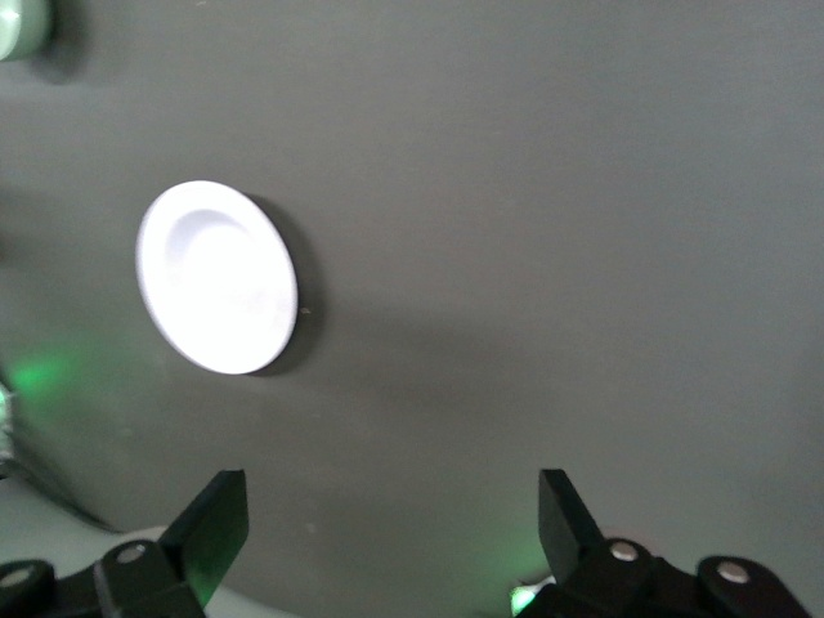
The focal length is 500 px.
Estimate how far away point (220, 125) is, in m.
0.538
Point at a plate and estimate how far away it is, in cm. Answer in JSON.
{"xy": [215, 271], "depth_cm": 58.0}
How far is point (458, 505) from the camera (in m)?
0.551
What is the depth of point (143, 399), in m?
0.705
